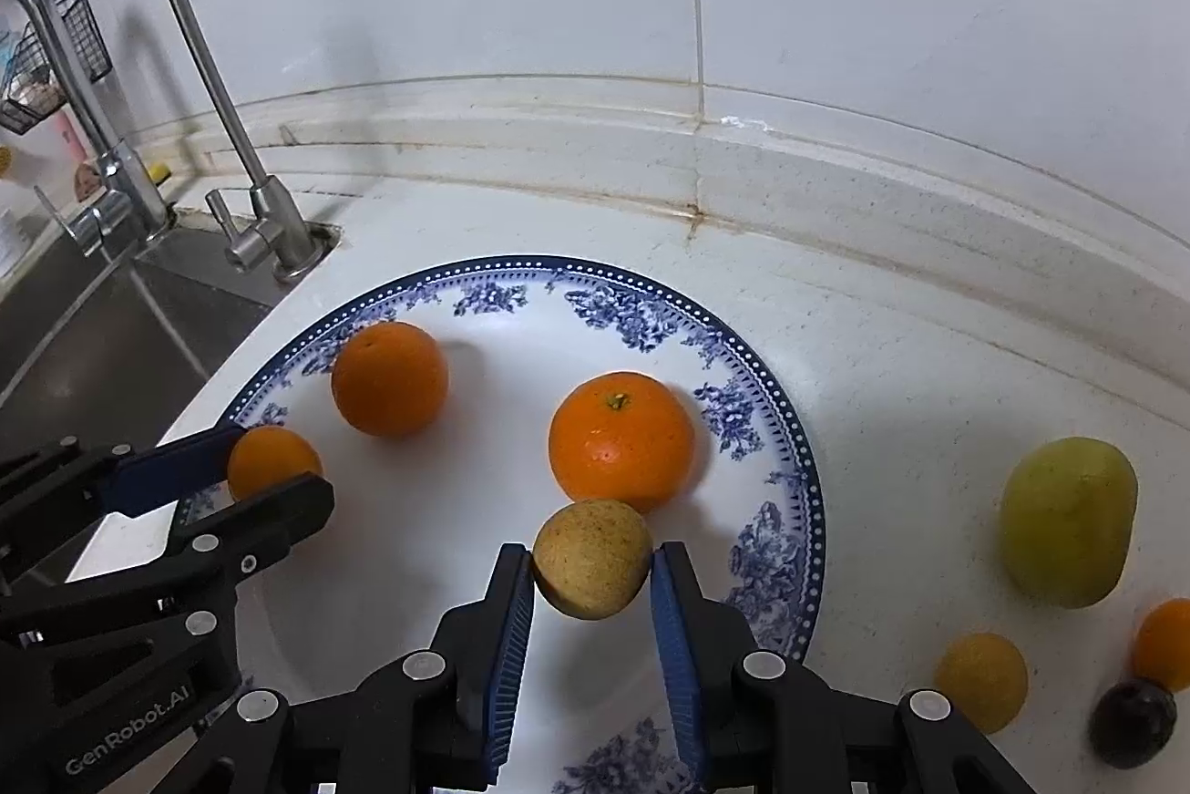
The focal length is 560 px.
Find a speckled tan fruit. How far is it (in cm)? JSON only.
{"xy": [592, 557], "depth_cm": 11.3}
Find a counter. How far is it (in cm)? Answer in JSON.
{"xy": [901, 365], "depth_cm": 18.6}
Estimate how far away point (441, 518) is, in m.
0.17
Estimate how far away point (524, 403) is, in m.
0.19
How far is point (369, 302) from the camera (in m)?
0.22
